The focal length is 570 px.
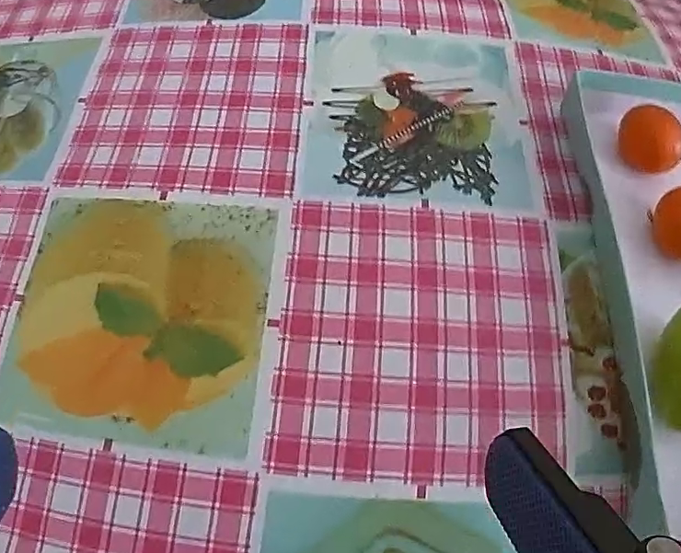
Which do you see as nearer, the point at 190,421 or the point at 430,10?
the point at 190,421

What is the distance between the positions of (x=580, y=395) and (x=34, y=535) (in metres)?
0.23

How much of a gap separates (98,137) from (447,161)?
18.5cm

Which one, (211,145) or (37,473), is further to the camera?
(211,145)

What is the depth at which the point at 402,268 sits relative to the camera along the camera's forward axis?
0.817 feet

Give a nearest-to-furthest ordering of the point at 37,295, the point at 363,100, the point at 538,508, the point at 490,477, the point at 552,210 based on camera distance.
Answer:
the point at 538,508
the point at 490,477
the point at 37,295
the point at 552,210
the point at 363,100

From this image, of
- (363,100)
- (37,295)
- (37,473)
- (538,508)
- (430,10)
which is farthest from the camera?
(430,10)

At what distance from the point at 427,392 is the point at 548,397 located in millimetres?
54

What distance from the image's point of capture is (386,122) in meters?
0.29

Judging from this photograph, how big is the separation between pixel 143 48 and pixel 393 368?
0.24 m

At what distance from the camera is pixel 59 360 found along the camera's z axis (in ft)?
0.72

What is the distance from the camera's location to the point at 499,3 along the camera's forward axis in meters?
0.34

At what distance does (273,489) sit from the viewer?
0.664 feet

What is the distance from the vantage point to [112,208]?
25.5cm

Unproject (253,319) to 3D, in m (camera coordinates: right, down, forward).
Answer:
(-0.036, 0.018, 0.235)

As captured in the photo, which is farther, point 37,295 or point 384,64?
point 384,64

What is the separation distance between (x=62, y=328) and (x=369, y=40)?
0.757 feet

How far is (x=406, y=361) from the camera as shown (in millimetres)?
230

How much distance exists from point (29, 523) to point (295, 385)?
123 millimetres

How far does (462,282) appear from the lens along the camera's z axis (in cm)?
24.8

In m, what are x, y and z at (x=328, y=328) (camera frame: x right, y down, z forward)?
(-0.005, 0.022, 0.234)

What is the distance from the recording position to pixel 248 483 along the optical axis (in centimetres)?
20.3

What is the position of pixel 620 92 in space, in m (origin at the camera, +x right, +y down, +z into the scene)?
(0.164, -0.101, 0.283)
